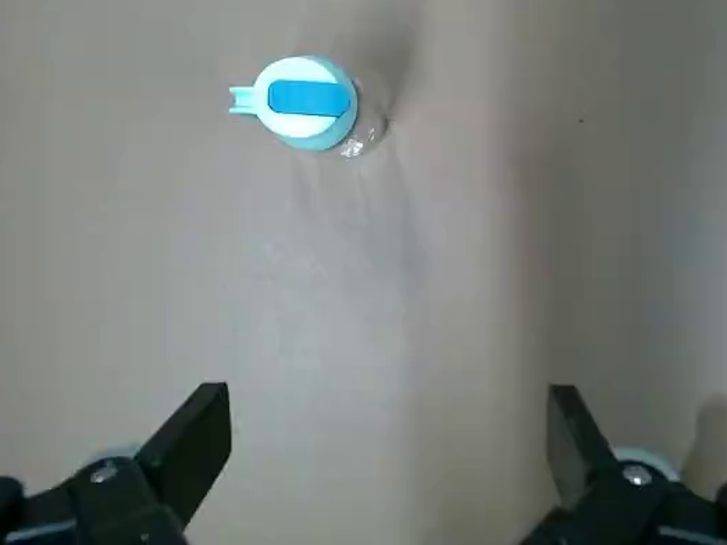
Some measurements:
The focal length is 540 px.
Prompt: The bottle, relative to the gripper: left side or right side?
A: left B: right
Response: A

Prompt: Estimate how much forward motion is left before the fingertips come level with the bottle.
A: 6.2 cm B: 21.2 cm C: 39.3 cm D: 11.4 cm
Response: B

